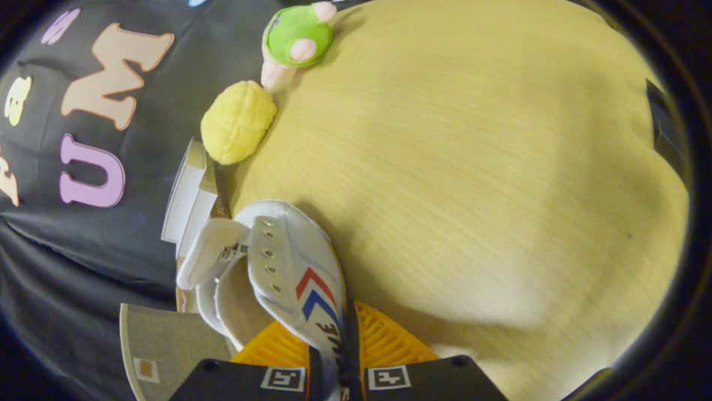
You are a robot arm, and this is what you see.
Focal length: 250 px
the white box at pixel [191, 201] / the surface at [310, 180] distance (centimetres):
27
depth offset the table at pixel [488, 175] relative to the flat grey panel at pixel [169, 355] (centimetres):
-6
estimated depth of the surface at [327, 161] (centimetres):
25
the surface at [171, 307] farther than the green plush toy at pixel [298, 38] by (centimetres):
46
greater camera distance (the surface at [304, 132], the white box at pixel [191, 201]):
white box at pixel [191, 201]
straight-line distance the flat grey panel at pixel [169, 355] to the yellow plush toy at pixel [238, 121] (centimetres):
44
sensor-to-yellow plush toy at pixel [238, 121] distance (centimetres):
37
